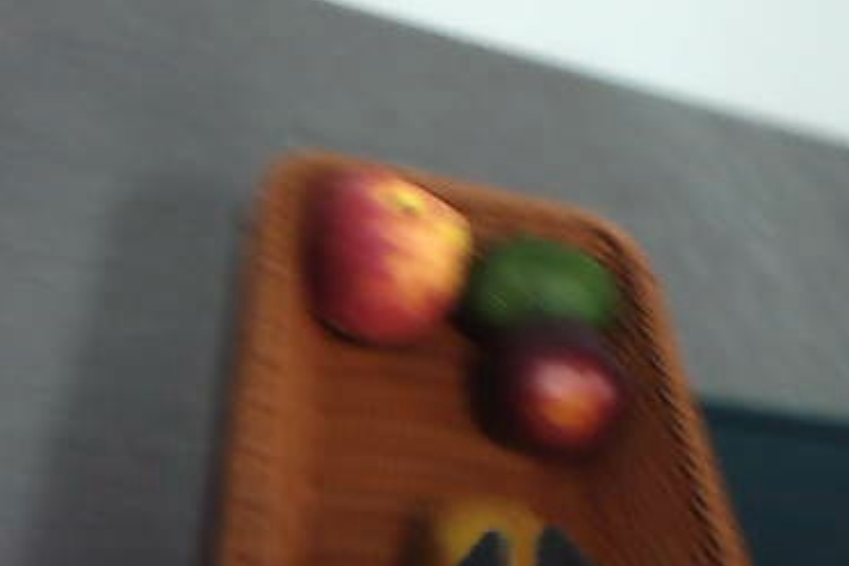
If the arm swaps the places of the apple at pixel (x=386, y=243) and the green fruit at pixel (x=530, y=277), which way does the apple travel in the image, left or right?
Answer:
right
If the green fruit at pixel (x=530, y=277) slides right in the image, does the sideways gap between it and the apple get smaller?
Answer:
no
